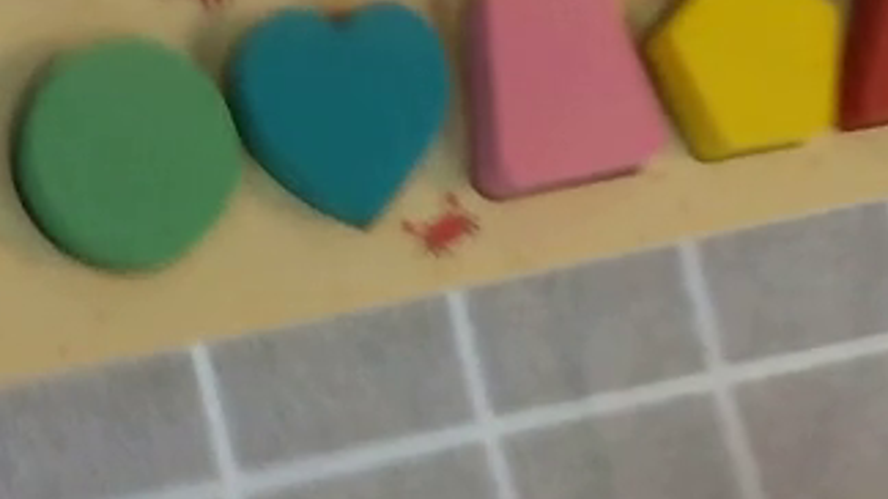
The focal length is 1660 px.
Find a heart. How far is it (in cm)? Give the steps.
Position in the image: (341, 108)
Edges: (251, 27), (426, 154)
Span in the image = sqrt((426 - 251)**2 + (154 - 27)**2) = 216 px
Real span ~ 3.5 cm
Depth = focal length * real span / span in the image = 1660 * 3.5 / 216 = 26.9 cm
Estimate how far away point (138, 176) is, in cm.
25.4
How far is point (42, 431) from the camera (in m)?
0.27
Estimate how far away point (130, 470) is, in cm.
26.9
